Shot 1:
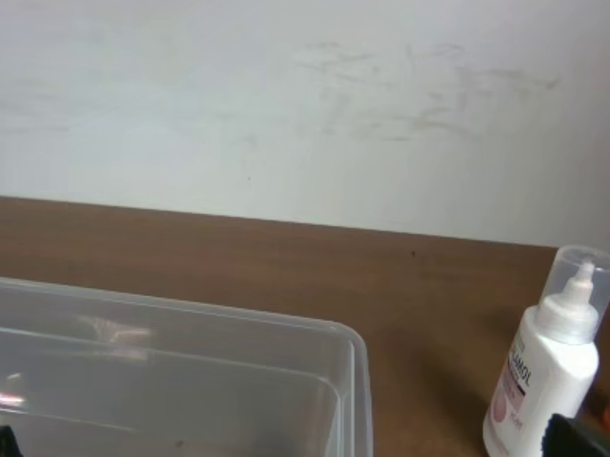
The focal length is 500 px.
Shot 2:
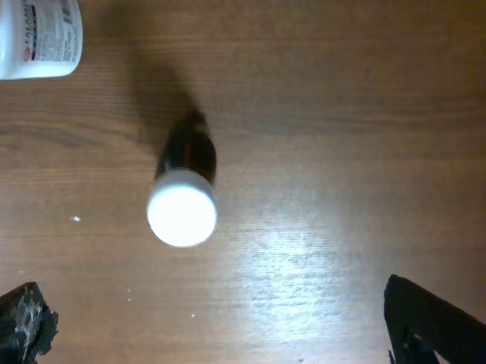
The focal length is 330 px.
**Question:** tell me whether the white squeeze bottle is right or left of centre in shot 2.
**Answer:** left

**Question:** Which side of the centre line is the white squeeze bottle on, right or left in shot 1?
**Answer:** right

